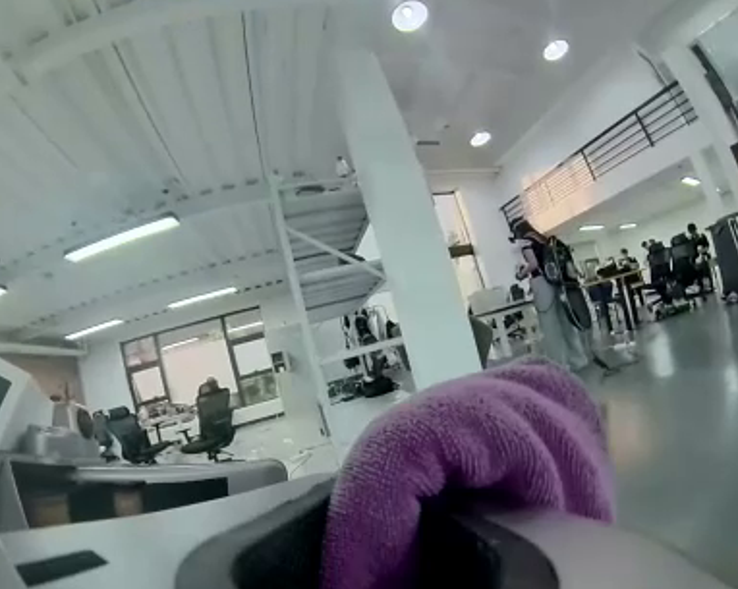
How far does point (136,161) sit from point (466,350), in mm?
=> approx. 2801 millimetres
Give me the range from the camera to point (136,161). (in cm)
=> approx. 196.2 centimetres
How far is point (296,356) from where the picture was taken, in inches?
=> approx. 219.2 inches
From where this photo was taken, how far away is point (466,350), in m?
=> approx. 1.214 metres
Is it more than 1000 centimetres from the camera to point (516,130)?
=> no
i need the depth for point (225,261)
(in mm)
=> approx. 4529 millimetres
